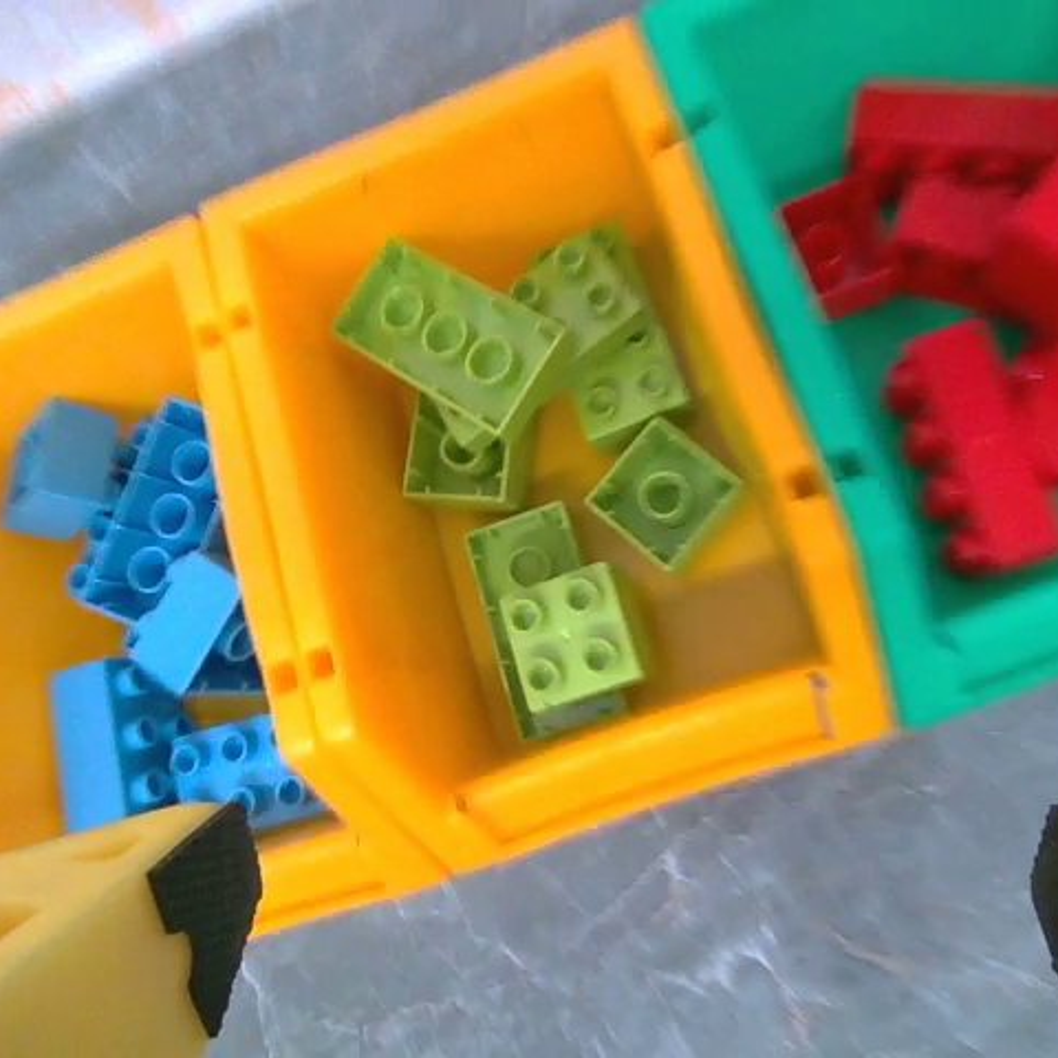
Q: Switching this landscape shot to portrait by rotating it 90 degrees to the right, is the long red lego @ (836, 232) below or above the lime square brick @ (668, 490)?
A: below
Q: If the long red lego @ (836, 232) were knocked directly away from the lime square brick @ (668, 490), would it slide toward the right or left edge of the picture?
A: right
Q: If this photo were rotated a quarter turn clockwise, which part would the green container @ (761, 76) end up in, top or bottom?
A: bottom
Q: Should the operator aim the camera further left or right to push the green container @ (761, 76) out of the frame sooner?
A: left
